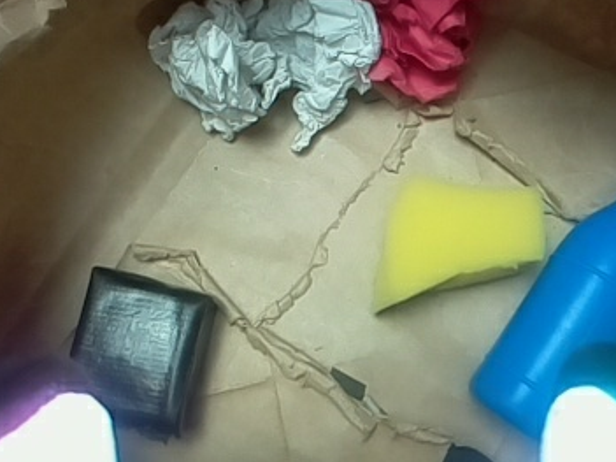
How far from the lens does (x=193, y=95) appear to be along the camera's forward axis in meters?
0.212

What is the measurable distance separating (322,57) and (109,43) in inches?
2.93

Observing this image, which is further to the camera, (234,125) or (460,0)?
(234,125)

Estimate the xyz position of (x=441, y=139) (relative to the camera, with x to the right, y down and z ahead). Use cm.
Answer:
(5.2, -3.5, 22.4)

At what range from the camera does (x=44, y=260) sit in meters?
0.213

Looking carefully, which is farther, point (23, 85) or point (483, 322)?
point (483, 322)

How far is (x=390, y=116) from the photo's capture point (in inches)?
8.93

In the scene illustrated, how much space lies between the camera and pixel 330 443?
20.2cm

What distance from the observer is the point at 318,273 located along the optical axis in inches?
8.53

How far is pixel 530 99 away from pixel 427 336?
10.0 centimetres

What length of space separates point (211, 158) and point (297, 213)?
1.60 inches

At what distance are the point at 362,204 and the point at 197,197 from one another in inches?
2.51

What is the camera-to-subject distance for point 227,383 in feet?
0.683

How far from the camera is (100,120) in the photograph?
0.214 metres

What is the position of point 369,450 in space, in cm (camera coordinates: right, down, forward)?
(2.1, 7.5, 20.1)

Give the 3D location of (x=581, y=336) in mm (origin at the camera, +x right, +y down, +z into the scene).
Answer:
(85, 33, 180)

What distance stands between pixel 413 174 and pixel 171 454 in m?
0.134

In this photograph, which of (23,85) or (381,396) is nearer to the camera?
(23,85)

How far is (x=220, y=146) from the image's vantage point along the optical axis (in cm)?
22.8

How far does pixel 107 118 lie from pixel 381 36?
10.6 centimetres

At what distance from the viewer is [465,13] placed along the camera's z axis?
0.187 m
